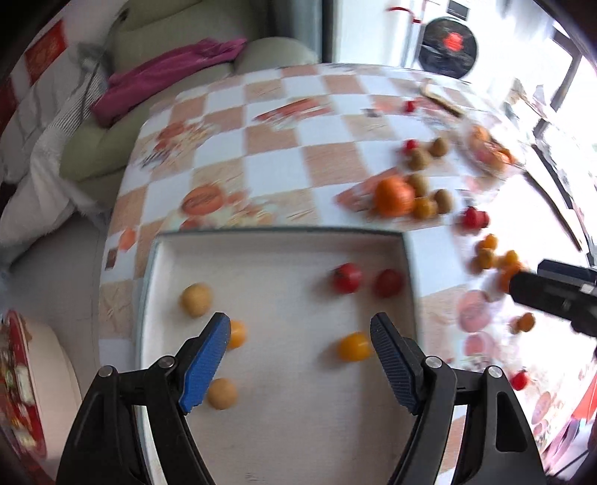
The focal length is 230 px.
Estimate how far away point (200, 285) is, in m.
0.169
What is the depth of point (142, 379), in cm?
5.9
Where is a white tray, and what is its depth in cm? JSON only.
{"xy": [312, 418], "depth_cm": 14.1}
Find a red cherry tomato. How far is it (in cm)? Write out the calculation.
Position in the image: (347, 277)
Endpoints: (332, 278), (362, 278)
Size in pixels = 362 - 332 = 30 px
Physical size ≈ 2.3 cm
Distance from the camera = focal length × physical size / size in pixels = 230 × 2.3 / 30 = 17.6 cm
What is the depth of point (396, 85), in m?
0.306
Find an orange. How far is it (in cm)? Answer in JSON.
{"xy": [353, 347], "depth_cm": 14.7}
